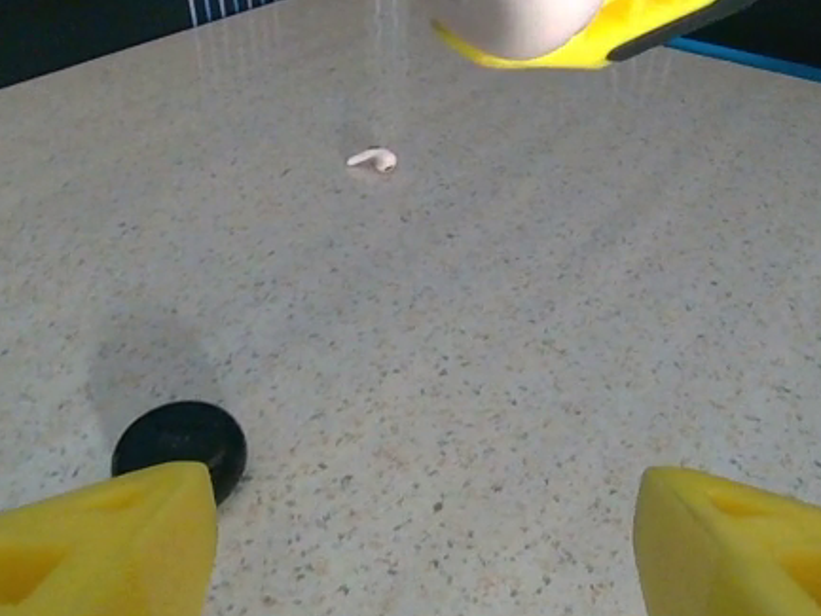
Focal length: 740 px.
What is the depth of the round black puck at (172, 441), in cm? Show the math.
Actual size ~ 4.6 cm
Opposite edges: (128, 429), (244, 463)
Size in pixels = sqrt((244 - 128)**2 + (463 - 429)**2) = 121 px
Depth = focal length * actual size / size in pixels = 740 * 4.6 / 121 = 28.1 cm
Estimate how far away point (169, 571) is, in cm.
7.7
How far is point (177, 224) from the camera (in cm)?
43.3
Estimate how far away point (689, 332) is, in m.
0.356
